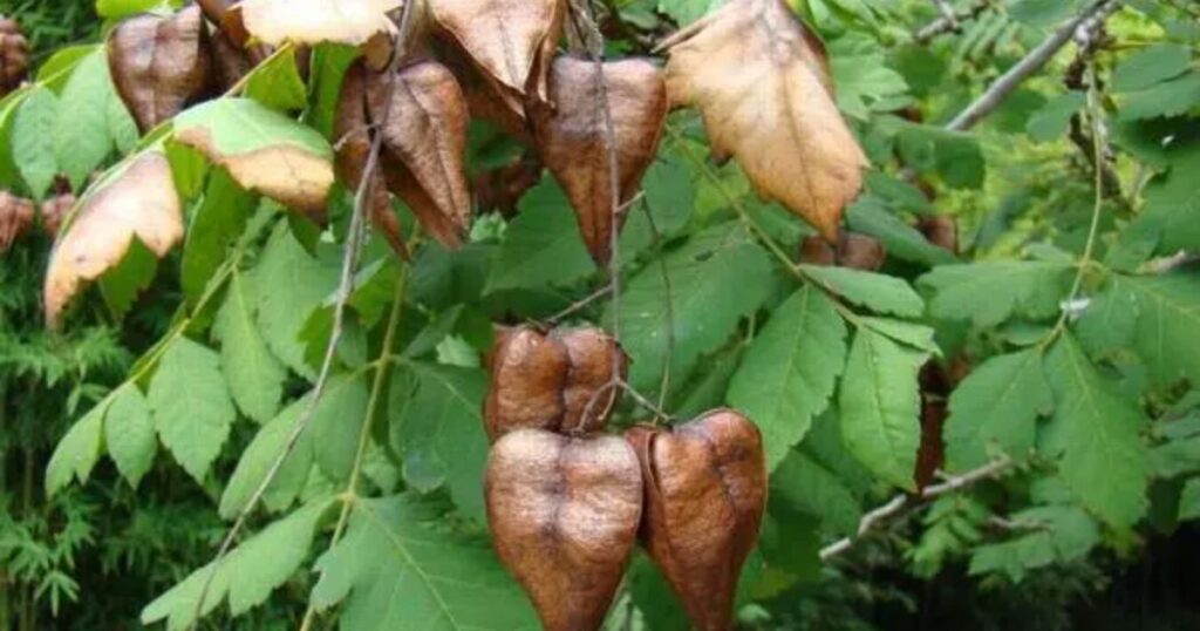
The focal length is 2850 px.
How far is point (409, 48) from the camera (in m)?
0.64
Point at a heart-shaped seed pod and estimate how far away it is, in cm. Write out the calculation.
Position in the image: (525, 382)
Edges: (511, 431), (536, 328)
Span in pixels = sqrt((536 - 511)^2 + (431 - 328)^2) = 106 px
Real span ≈ 2.4 cm
Depth = focal length * real span / span in pixels = 2850 * 2.4 / 106 = 64.5 cm
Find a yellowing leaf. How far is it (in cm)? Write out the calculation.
Position in the image: (114, 228)
Edges: (45, 303), (169, 163)
Span in pixels = sqrt((169 - 45)^2 + (303 - 163)^2) = 187 px
Real span ≈ 4.1 cm
Depth = focal length * real span / span in pixels = 2850 * 4.1 / 187 = 62.5 cm
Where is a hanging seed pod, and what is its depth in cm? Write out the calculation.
Position in the image: (590, 138)
Edges: (592, 256), (608, 61)
Span in pixels = sqrt((608 - 592)^2 + (256 - 61)^2) = 196 px
Real span ≈ 4.4 cm
Depth = focal length * real span / span in pixels = 2850 * 4.4 / 196 = 64.0 cm
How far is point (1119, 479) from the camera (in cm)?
92.1
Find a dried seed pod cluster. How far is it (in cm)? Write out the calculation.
Position in the image: (611, 484)
Edges: (489, 367), (734, 588)
Span in pixels = sqrt((734 - 489)^2 + (588 - 367)^2) = 330 px
Real span ≈ 7.1 cm
Depth = focal length * real span / span in pixels = 2850 * 7.1 / 330 = 61.3 cm
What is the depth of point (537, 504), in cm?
60.4
